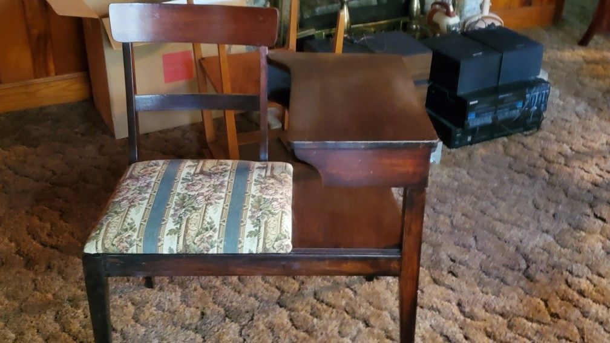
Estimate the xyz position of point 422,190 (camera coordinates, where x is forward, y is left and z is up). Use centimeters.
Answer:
(120, -23, -4)

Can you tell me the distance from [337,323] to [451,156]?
1007mm

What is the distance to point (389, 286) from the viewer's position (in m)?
1.71

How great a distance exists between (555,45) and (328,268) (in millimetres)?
2637

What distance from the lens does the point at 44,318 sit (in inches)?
63.3

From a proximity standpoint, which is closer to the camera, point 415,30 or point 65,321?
point 65,321

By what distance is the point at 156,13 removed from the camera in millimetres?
1368

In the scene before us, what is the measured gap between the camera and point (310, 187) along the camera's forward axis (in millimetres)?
1497

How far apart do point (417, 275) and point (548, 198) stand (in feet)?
3.30

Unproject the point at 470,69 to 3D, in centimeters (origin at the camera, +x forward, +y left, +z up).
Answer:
(232, -62, 38)

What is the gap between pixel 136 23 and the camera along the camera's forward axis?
1.36m

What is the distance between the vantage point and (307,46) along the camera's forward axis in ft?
7.74

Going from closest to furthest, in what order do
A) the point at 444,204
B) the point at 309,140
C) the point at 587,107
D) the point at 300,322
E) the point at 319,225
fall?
the point at 309,140 < the point at 319,225 < the point at 300,322 < the point at 444,204 < the point at 587,107

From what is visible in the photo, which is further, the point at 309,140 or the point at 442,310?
the point at 442,310

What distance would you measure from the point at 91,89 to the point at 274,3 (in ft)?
2.93

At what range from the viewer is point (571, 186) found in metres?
2.16

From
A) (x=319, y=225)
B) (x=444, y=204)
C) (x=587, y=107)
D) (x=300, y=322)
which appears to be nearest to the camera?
(x=319, y=225)

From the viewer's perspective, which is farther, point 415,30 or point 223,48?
point 415,30

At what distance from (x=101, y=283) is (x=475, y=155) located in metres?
1.57

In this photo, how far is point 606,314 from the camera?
1614 millimetres

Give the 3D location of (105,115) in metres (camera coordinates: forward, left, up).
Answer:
(2.53, 0.82, 0.23)

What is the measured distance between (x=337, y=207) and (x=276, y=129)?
2.93 feet

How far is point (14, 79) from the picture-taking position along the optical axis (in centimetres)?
260
